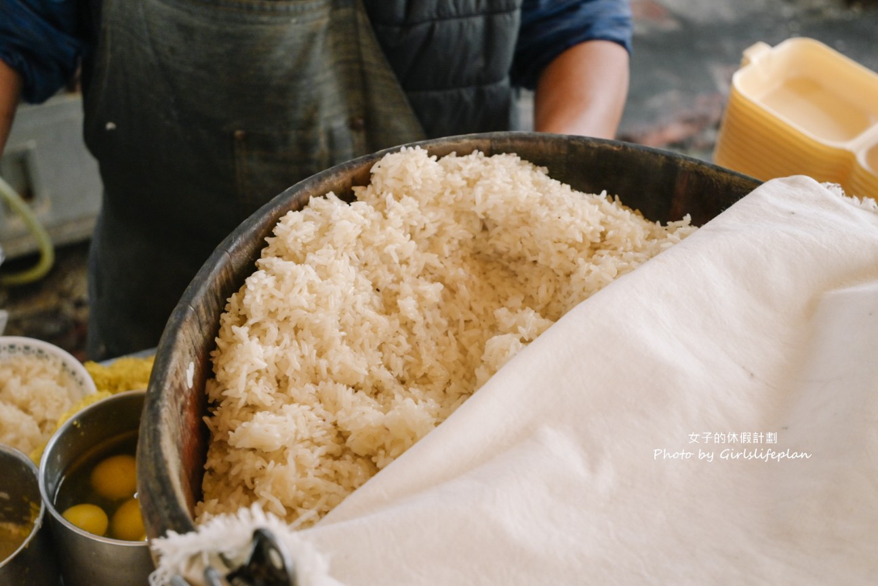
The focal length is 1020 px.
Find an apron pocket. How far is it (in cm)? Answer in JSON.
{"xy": [286, 159], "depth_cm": 116.1}
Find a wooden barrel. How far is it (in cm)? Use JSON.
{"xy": [243, 246], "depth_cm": 78.4}
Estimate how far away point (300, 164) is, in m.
1.167
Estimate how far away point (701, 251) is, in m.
0.775
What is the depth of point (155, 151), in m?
1.170
